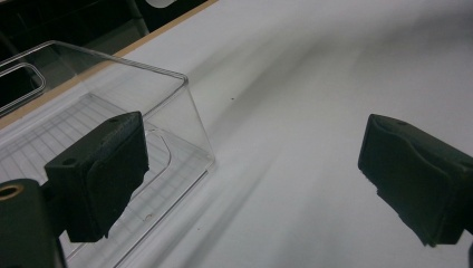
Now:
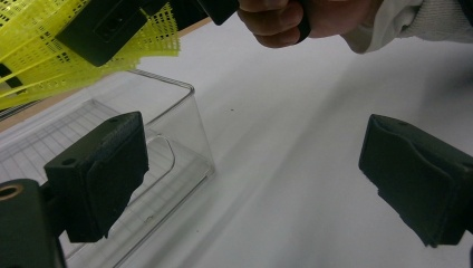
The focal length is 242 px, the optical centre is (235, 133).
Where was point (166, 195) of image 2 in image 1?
[166, 192]
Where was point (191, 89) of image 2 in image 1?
[184, 80]
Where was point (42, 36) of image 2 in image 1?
moved
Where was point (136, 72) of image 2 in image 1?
[128, 63]
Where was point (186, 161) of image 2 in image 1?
[185, 155]
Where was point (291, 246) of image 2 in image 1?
[298, 243]
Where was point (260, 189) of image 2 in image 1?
[264, 182]
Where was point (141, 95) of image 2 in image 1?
[136, 87]
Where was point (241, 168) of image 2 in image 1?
[243, 160]
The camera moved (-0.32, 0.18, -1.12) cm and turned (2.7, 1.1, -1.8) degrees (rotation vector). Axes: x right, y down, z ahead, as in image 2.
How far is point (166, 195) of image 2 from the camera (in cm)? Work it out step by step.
In image 1: (166, 192)
Lens distortion: small
Corrected for the turn = (166, 192) rotated by (-2.7, -1.1, 1.8) degrees = (158, 202)
Shift in x = 158 - 166 = -8 px, too small to triangulate
Estimated depth ~ 18.8 cm
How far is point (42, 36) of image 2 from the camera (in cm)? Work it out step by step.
In image 1: it moved, so can't triangulate
Estimated depth ~ 11.4 cm
